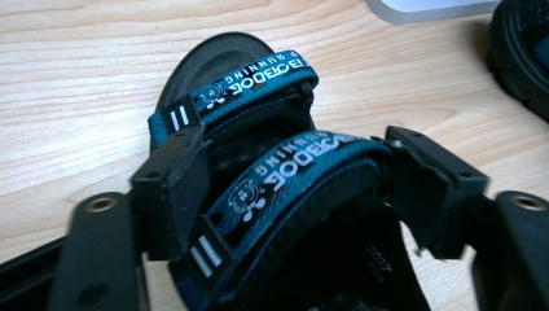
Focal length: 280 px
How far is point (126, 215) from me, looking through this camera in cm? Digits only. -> 6.5
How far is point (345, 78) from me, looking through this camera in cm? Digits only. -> 19.9
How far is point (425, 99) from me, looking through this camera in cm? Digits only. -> 20.5
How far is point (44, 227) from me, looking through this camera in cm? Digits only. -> 12.8
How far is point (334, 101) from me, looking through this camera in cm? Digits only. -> 18.8
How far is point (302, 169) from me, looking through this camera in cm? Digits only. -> 8.0
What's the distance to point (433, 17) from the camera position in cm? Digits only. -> 24.2
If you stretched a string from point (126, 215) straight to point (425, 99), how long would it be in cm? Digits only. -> 20.9
